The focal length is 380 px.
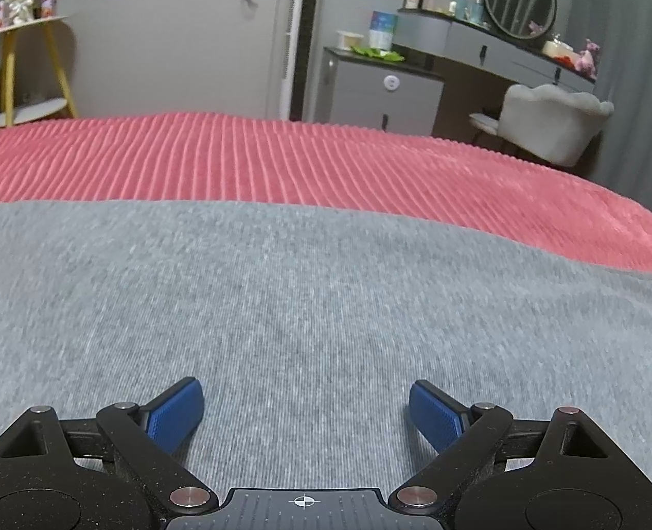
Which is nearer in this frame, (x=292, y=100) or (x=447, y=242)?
(x=447, y=242)

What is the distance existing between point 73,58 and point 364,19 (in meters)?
1.298

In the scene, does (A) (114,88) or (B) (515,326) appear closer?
(B) (515,326)

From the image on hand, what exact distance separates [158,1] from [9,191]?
1.508 metres

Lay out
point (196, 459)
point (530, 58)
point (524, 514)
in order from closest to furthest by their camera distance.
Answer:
point (524, 514), point (196, 459), point (530, 58)

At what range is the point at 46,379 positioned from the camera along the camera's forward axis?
0.448 ft

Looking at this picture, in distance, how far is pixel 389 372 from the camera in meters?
0.173

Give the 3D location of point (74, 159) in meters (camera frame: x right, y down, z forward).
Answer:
(-0.278, -0.126, 0.361)

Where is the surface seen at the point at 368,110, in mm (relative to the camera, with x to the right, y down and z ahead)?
(159, -559, 1333)

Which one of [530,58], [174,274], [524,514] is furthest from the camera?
[530,58]

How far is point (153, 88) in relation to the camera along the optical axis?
1511 mm

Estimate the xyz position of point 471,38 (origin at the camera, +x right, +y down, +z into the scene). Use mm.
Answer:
(547, -851, 1200)

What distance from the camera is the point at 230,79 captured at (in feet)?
5.148

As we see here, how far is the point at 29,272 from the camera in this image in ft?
0.582

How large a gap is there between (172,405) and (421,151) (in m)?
0.485

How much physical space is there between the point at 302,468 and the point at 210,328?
78mm

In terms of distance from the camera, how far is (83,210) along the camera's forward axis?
0.223 meters

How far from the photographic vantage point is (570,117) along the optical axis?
111.7cm

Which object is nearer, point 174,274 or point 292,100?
point 174,274

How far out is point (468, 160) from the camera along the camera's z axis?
0.530 metres

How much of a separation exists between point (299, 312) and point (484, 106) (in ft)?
5.097

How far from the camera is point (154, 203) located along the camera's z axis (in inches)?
9.49

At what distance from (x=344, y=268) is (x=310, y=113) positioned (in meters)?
1.431
